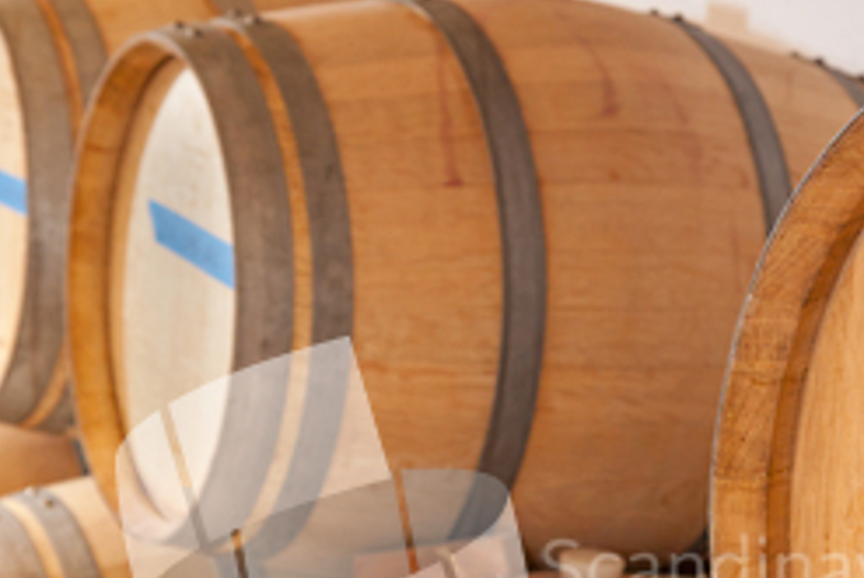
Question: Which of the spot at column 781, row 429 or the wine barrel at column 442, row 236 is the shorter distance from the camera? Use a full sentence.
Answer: The nearer to the camera, of the spot at column 781, row 429 and the wine barrel at column 442, row 236, is the spot at column 781, row 429.

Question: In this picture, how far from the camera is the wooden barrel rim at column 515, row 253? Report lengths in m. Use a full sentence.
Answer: The wooden barrel rim at column 515, row 253 is at a depth of 2.74 metres.

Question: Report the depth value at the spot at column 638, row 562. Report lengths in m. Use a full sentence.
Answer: The range from the camera to the spot at column 638, row 562 is 3.00 metres.

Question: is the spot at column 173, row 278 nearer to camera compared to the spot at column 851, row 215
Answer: No

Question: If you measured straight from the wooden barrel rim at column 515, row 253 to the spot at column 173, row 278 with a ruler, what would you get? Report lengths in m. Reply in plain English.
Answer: Straight-line distance, the wooden barrel rim at column 515, row 253 to the spot at column 173, row 278: 0.45 metres.

